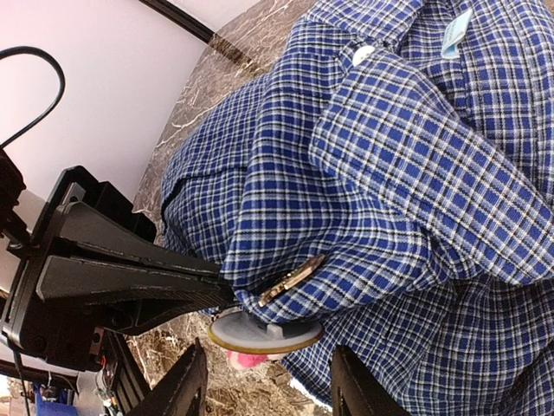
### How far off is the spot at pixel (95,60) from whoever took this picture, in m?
Approx. 0.549 metres.

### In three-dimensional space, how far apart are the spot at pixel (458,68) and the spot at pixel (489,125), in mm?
Approx. 25 millimetres.

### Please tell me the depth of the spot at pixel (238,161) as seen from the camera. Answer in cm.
Approx. 14.5 centimetres.

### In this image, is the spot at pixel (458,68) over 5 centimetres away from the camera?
Yes.

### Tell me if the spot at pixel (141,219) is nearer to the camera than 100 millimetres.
No.

